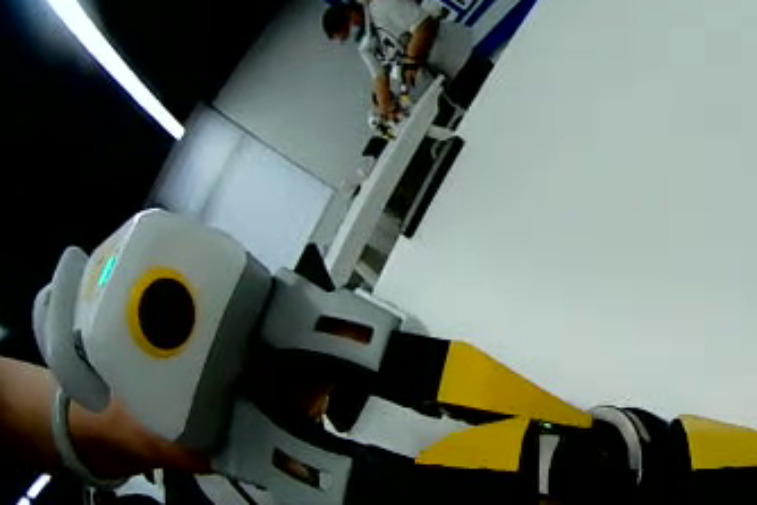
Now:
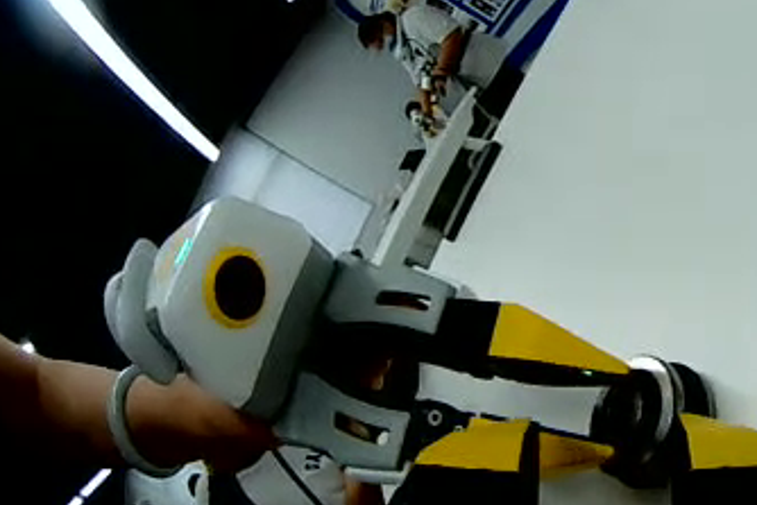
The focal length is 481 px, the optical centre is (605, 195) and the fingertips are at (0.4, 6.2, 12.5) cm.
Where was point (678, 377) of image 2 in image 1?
[642, 423]
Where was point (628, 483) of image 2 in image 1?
out of view
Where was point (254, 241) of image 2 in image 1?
[183, 261]
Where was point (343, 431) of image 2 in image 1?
[282, 470]
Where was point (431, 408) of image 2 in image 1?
[373, 454]
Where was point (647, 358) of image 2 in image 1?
[607, 409]
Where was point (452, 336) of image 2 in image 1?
[396, 374]
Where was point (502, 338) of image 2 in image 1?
[450, 381]
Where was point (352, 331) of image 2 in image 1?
[291, 356]
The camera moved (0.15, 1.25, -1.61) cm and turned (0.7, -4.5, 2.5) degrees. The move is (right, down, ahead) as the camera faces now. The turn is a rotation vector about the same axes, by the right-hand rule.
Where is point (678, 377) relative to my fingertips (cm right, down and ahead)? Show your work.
In image 1: (642, 423)
Lens distortion: too large to triangulate
Depth by eye ≈ 13.4 cm
Right of the camera ≈ 2.2 cm
Down from the camera ≈ 5.4 cm
From the fingertips = (right, down, depth) - fingertips = (2.2, 5.4, 13.4) - (0.4, 6.2, 12.5) = (1.8, -0.8, 0.9) cm
If I closed now, would that point be between the fingertips? maybe
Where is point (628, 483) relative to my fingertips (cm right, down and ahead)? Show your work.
In image 1: out of view, so can't triangulate
Depth by eye ≈ 13.3 cm
Right of the camera ≈ 0.8 cm
Down from the camera ≈ 9.1 cm
From the fingertips = (right, down, depth) - fingertips = (0.8, 9.1, 13.3) - (0.4, 6.2, 12.5) = (0.4, 2.9, 0.8) cm
If I closed now, would that point be between the fingertips? no
